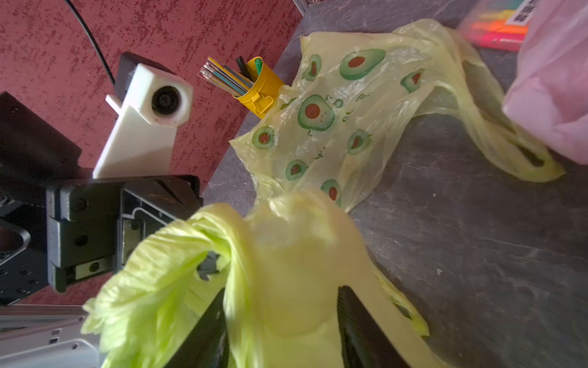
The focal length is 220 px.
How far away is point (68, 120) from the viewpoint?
0.432 m

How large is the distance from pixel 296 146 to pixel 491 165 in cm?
27.6

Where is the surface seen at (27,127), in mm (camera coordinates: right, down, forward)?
(-196, -39, 150)

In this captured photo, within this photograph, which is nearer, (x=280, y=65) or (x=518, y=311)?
(x=518, y=311)

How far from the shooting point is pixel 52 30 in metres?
0.375

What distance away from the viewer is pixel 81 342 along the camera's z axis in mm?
297

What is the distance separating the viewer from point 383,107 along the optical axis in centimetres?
31.4

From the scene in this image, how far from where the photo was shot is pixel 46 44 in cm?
37.7

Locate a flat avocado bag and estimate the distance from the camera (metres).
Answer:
(345,118), 0.372 metres

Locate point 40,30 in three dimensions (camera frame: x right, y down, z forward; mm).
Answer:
(-462, -259, 366)

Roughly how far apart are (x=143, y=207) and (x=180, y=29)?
530mm

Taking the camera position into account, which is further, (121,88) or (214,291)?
(121,88)

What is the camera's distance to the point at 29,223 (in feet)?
0.584

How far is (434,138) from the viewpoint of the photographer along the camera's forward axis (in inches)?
11.68

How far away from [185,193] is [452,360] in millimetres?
277

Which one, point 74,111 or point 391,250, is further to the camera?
point 74,111

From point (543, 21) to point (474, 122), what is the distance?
0.299ft

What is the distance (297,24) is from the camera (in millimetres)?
672
